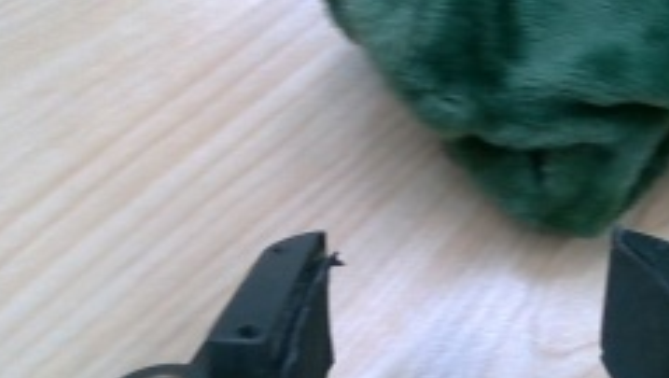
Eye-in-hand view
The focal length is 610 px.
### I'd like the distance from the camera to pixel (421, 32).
13.2cm

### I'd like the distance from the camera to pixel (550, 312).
13.9cm

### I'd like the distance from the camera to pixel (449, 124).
14.0cm

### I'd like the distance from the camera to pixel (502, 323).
14.0cm

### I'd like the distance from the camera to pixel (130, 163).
18.7cm

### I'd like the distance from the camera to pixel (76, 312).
16.3cm

